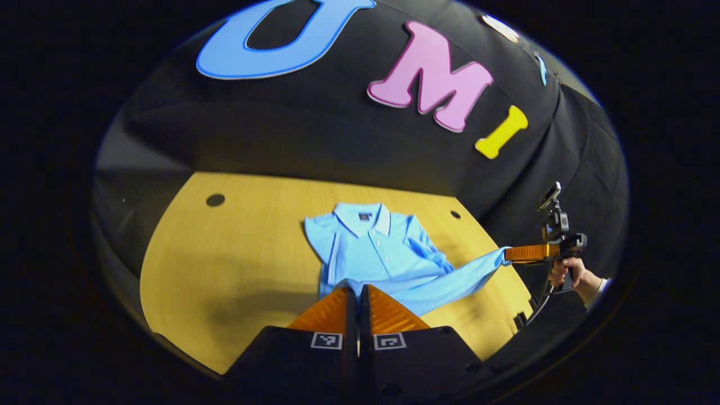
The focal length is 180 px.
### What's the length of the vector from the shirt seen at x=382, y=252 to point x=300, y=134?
about 36.2 cm

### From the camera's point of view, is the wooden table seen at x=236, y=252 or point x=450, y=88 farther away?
point x=450, y=88

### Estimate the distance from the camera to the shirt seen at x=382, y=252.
about 40.7 cm

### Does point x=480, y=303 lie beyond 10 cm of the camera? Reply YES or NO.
YES

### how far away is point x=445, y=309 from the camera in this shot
about 30.6 cm

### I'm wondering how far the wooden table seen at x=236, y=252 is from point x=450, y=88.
about 64.2 cm

